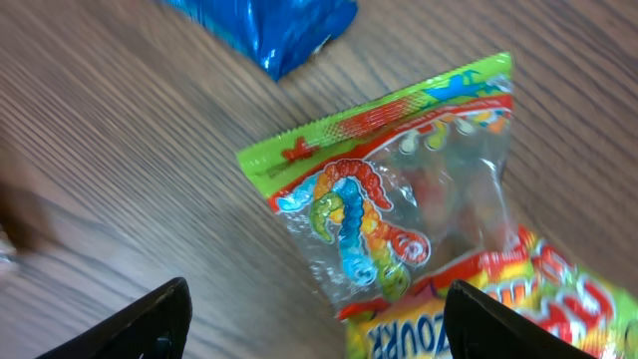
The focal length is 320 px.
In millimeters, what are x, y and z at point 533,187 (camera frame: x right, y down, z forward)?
(124, 6, 182)

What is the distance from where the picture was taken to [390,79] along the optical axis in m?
0.172

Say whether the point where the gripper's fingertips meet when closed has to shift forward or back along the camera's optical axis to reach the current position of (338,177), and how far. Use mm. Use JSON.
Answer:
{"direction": "forward", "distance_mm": 55}

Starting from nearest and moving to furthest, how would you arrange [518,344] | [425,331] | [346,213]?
[518,344]
[425,331]
[346,213]

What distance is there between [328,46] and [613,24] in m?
0.154

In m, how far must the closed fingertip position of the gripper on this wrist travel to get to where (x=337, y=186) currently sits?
0.065

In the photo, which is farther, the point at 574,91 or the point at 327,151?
the point at 574,91

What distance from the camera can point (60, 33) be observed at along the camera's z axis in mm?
163

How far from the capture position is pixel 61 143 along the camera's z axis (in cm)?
16.9

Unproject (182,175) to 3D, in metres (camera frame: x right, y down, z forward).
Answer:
(-0.072, -0.002, 0.174)

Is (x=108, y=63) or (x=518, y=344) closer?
(x=518, y=344)

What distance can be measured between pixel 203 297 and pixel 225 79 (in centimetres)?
12.1

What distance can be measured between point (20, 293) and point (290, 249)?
152mm

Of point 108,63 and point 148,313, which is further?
point 108,63

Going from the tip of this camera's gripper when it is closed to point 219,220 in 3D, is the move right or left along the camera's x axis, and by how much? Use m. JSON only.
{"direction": "left", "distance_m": 0.053}

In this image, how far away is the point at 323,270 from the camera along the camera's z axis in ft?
0.577

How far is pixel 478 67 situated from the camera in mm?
170

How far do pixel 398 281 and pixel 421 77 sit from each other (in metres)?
0.107

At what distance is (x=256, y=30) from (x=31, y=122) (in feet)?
0.436

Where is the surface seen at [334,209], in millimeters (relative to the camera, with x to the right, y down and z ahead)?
(9, 15, 153)

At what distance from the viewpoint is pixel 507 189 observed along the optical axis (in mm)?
182

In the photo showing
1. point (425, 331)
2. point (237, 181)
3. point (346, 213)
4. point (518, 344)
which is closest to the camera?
point (518, 344)

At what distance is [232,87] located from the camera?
6.66 inches

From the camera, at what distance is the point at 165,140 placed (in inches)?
6.74

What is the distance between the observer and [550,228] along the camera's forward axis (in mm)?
186

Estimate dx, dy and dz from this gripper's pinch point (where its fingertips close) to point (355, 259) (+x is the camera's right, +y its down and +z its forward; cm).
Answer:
(2.0, 0.6, 6.5)

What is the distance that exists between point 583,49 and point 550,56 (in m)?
0.018
